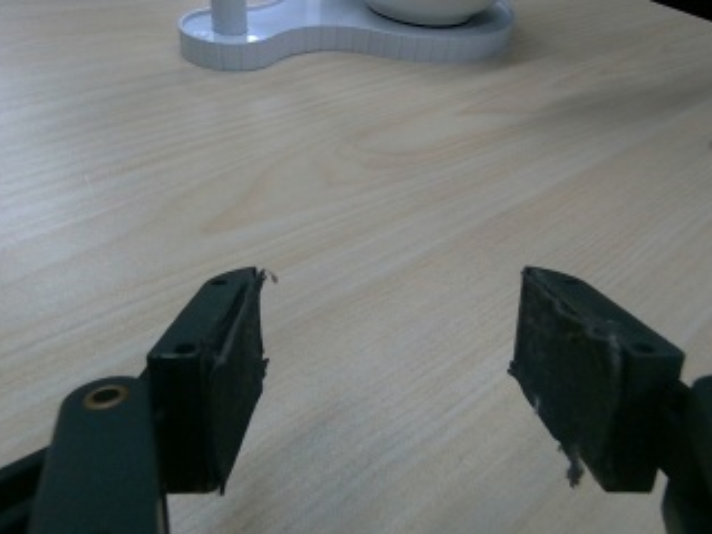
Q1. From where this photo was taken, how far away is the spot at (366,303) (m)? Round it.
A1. 0.16m.

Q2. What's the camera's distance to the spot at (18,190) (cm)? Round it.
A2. 18cm.

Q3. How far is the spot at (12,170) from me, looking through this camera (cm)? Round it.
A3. 19cm.

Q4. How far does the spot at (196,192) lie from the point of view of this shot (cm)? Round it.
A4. 19cm.

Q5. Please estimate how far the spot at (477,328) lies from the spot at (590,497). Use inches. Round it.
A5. 2in.

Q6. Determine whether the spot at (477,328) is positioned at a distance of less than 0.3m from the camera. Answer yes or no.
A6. Yes.

